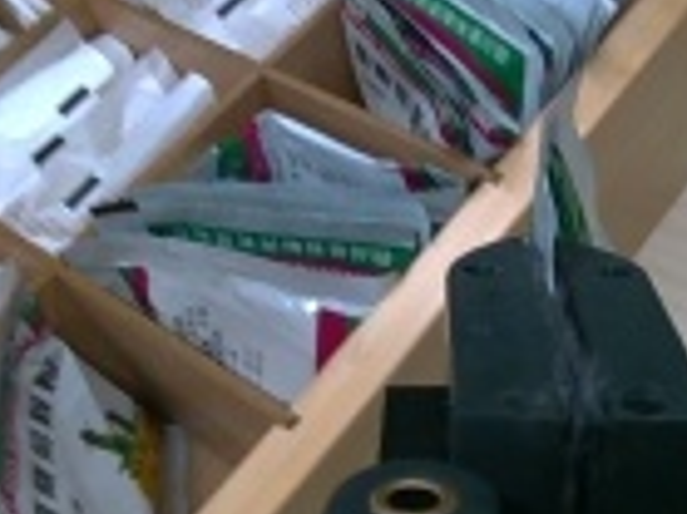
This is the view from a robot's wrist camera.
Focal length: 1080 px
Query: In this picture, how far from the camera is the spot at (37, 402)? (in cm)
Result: 23.6 cm
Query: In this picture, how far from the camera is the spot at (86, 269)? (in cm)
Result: 24.6 cm
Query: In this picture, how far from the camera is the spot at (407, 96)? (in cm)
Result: 26.0 cm
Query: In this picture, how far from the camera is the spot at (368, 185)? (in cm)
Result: 24.5 cm
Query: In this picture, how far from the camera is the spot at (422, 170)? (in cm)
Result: 23.4 cm
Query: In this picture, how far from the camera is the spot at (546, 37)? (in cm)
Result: 23.2 cm
